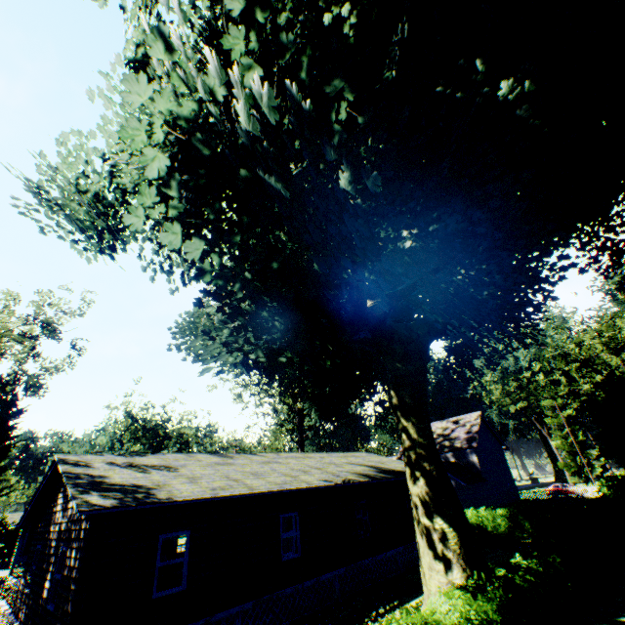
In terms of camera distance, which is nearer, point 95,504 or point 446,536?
point 95,504

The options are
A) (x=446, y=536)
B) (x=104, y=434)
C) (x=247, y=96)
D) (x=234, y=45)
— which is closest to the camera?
(x=247, y=96)

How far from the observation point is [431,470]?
36.7 ft

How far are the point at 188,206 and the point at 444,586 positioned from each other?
42.5ft

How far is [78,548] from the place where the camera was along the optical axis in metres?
9.34

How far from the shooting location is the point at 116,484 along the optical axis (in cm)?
1053

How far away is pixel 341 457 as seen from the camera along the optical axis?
872 inches

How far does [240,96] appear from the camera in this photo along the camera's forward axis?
4.02 metres

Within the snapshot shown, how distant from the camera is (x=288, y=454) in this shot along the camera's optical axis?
20547 millimetres

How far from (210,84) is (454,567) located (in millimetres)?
14030

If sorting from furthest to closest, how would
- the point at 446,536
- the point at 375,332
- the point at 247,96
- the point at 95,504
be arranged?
the point at 375,332
the point at 446,536
the point at 95,504
the point at 247,96

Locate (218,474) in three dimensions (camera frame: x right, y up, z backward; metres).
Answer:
(-4.08, -7.00, -13.54)

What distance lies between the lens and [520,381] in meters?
71.2

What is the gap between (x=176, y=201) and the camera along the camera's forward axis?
6.37 meters

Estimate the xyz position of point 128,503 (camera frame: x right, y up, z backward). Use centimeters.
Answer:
(-537, -557, -911)

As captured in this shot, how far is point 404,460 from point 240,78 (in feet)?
41.7

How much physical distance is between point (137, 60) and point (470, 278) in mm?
11277

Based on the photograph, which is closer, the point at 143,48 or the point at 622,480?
the point at 143,48

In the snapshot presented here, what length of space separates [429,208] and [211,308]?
6.95 metres

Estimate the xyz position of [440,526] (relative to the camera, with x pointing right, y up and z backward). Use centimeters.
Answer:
(422, -704, -1026)

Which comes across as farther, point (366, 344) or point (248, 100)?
point (366, 344)

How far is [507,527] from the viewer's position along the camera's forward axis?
2141 cm

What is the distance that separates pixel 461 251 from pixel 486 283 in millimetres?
1903
